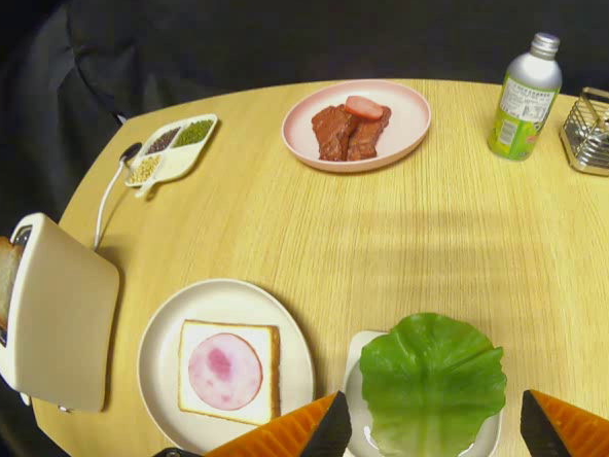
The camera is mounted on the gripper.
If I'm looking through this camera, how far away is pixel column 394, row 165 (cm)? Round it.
42 centimetres
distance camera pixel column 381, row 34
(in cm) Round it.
53 centimetres
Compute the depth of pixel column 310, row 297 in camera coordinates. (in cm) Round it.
34 centimetres
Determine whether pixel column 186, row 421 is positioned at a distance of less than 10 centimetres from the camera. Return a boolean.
false
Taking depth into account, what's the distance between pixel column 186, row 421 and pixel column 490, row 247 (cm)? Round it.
39 centimetres
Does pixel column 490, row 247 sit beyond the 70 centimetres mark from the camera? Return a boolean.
false
